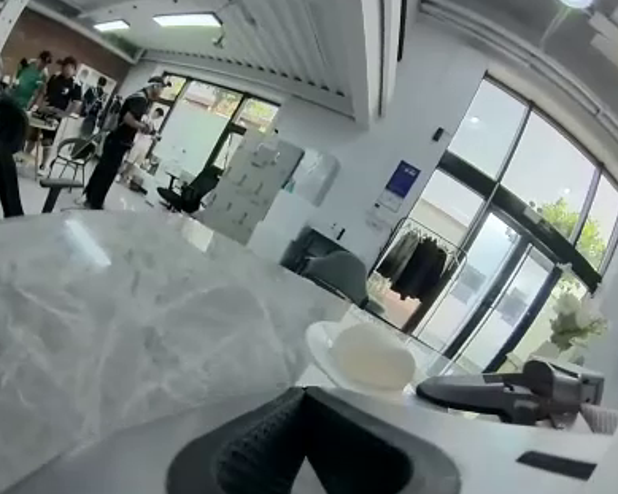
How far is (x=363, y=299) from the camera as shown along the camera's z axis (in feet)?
4.842

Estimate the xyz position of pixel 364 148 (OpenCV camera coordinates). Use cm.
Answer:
(77.2, -138.1, 324.9)

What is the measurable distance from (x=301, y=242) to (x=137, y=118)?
240.3 centimetres

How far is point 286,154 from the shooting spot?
3.026 meters

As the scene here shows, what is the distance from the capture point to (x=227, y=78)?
3.838 m

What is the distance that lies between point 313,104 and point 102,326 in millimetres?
3936

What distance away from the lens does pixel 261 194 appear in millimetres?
3075

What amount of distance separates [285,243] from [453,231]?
7.806 feet

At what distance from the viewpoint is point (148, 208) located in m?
3.481

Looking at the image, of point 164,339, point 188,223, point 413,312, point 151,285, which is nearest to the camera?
point 164,339

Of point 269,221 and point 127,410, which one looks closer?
point 127,410

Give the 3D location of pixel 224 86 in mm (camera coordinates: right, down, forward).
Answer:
(-1529, -3026, 3986)

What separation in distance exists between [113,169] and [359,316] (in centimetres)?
321.2

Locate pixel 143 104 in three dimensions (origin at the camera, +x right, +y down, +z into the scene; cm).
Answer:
(-176.8, -160.7, 214.8)

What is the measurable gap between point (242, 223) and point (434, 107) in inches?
124.29

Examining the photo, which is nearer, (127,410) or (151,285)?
(127,410)

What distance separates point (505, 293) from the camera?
3.056 meters

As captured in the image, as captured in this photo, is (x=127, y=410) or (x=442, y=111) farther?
(x=442, y=111)

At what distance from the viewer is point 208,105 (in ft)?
13.372

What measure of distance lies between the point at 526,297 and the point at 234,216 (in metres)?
4.542

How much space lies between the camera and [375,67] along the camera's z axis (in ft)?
6.978

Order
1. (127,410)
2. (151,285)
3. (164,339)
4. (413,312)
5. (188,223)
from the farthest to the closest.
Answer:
(413,312) > (188,223) > (151,285) > (164,339) > (127,410)

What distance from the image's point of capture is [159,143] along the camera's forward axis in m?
4.255
